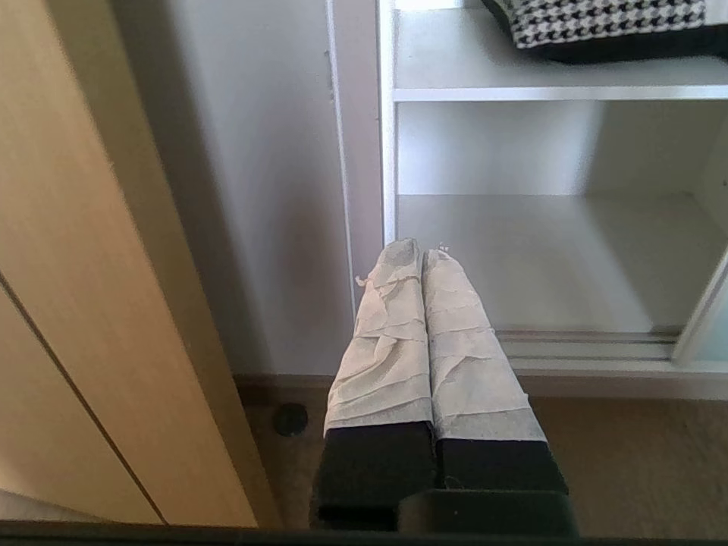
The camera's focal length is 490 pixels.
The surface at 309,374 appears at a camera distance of 90.3 cm.
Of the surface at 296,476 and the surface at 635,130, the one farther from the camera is the surface at 635,130.
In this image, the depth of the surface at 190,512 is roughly 65.7 cm.
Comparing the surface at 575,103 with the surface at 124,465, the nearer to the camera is the surface at 124,465.
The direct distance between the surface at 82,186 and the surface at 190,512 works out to 51.9 cm.
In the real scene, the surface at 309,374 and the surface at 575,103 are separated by 84.8 cm, point to point.
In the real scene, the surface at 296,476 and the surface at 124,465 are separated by 30.5 cm, point to point.
